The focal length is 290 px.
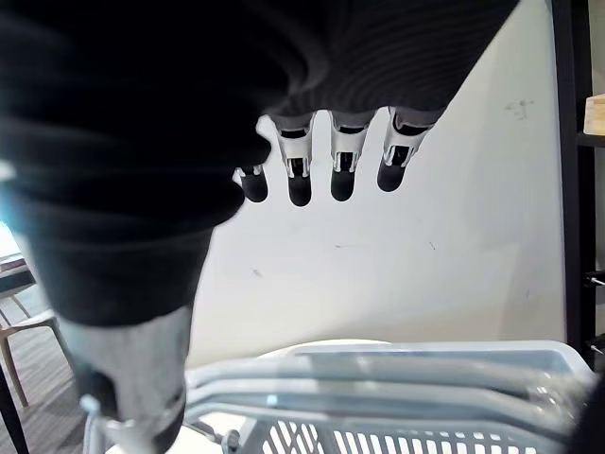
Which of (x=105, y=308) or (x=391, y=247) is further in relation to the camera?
(x=391, y=247)

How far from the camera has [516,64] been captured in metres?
0.423

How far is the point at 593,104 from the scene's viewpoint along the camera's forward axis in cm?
40.8

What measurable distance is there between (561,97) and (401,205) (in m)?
0.279

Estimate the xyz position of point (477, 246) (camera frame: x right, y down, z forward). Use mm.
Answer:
(326, 16, 512)

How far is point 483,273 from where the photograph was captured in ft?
1.730

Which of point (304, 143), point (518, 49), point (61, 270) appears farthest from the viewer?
point (518, 49)

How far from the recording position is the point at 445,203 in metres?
0.495

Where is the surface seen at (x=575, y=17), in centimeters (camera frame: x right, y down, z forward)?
(39.6, -31.2, 38.7)

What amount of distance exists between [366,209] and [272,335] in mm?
339

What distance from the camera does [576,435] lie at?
17.2 centimetres

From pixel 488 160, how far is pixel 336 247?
0.946 ft

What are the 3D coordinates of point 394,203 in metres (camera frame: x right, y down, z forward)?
(0.175, -0.060, 0.506)

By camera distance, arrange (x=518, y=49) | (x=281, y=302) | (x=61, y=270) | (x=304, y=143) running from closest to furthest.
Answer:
(x=61, y=270) < (x=304, y=143) < (x=518, y=49) < (x=281, y=302)

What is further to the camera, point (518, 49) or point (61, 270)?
point (518, 49)

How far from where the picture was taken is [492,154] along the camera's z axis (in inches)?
18.19

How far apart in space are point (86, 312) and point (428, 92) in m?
0.097

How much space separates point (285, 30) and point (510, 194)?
56.1cm

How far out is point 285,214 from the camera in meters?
0.539

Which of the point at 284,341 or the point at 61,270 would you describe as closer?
the point at 61,270

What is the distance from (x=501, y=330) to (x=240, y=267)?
1.742 feet

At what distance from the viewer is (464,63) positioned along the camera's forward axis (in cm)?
6.7

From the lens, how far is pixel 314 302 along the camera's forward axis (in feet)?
1.934
